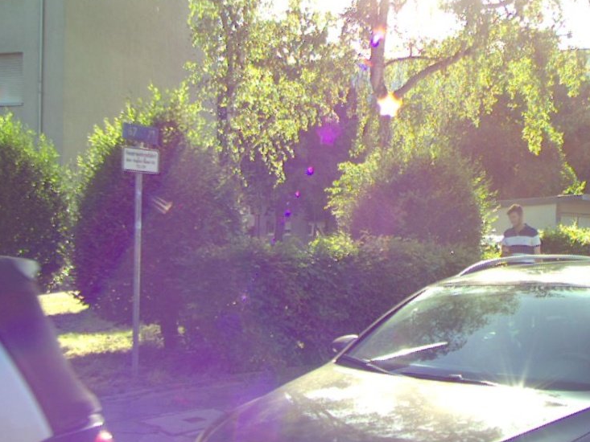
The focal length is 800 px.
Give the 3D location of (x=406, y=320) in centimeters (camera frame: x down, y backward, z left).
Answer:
(52, -432, -59)

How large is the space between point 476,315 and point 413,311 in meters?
0.67

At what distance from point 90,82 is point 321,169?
3643 cm

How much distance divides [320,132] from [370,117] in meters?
40.5

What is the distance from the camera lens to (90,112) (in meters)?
20.8

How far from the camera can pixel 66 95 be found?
19629 mm

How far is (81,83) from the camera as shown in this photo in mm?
20285

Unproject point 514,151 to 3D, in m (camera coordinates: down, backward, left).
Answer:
(-2.79, -34.17, -9.18)

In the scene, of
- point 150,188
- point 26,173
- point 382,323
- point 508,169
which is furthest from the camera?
point 508,169

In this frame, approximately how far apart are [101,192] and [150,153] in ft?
3.81

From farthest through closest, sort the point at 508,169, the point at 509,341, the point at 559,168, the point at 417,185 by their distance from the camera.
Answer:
the point at 508,169, the point at 559,168, the point at 417,185, the point at 509,341

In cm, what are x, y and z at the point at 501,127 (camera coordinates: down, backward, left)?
(-334, -3039, -766)

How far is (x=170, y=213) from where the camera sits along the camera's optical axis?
8.48m

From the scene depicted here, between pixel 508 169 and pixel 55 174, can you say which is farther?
pixel 508 169

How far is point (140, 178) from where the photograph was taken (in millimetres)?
8562

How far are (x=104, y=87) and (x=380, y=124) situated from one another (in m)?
7.44

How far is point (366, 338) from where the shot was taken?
13.6 feet

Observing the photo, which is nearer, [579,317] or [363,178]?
[579,317]

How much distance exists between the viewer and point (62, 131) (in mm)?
19469

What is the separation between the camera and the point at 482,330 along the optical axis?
4.91 meters

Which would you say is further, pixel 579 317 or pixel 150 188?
pixel 150 188

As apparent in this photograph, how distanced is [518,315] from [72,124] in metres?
17.4

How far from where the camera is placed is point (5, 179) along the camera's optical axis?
12613 mm
